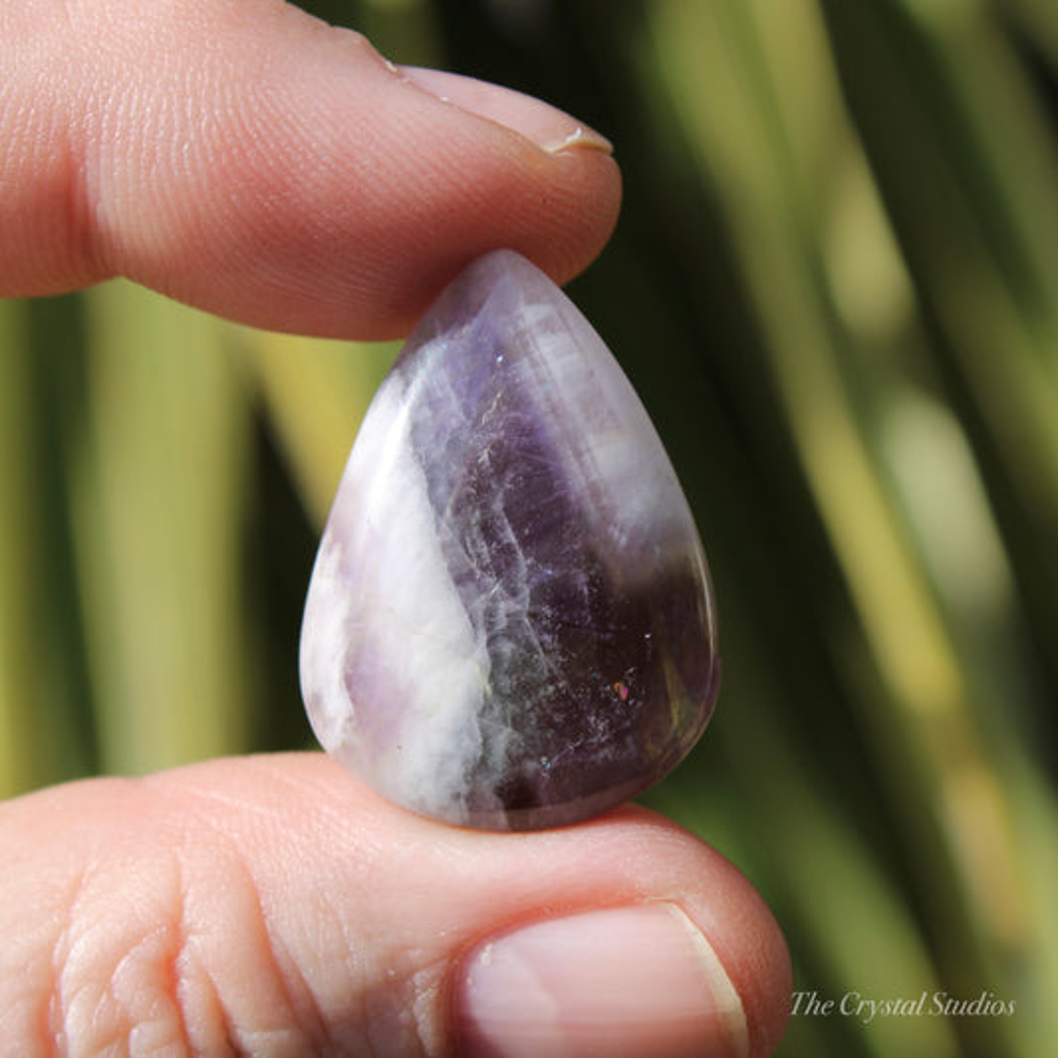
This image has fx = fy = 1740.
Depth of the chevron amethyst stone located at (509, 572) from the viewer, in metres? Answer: 0.090 metres
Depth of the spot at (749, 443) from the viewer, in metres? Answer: 0.130 metres
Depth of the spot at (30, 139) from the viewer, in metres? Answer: 0.096 metres
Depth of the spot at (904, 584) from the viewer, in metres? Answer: 0.120 metres
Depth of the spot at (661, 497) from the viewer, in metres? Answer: 0.092 metres
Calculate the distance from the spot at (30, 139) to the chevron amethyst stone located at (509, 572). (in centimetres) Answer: 3.6 centimetres
